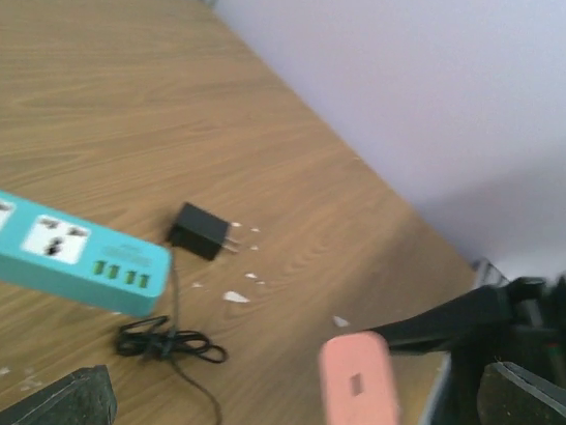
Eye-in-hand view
Input: What is the lateral distance, with direction, from the gripper tips to the teal power strip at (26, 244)? Report lengths in cm.
Output: left: 17.6 centimeters
Input: Need depth of the teal power strip from the camera. Report lengths in cm.
Output: about 26.5 centimeters
